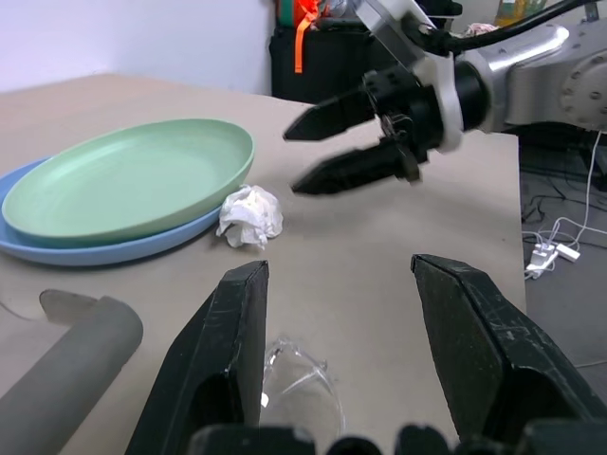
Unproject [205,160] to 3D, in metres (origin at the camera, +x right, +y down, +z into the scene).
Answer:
(-0.093, -0.065, 0.354)

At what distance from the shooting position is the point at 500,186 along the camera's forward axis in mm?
365

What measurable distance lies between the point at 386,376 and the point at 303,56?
1141mm

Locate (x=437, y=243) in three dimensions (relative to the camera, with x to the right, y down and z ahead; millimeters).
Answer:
(101, 11, 280)

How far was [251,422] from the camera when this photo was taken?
69mm

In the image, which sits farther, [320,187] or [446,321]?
[320,187]

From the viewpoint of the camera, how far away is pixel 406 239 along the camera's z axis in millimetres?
282

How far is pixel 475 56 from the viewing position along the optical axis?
232mm

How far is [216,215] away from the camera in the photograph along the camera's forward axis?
0.899ft

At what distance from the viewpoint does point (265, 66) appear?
118.2 centimetres

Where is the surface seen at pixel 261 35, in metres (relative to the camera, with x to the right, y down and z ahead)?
(-0.127, -0.585, 1.120)

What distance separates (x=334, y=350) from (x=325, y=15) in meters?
1.116

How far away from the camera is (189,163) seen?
355 mm

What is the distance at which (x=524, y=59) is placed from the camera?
228 millimetres

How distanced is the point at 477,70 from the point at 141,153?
12.24 inches

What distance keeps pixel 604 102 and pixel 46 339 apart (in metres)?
0.344

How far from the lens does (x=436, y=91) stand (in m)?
0.223

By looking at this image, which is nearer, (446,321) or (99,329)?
(446,321)

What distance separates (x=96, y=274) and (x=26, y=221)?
0.083 m

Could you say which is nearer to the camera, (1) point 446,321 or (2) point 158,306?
(1) point 446,321

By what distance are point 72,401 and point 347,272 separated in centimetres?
16.2

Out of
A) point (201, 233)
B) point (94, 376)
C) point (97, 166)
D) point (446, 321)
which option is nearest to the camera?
point (446, 321)

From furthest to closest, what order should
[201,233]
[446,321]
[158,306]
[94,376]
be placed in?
1. [201,233]
2. [158,306]
3. [94,376]
4. [446,321]
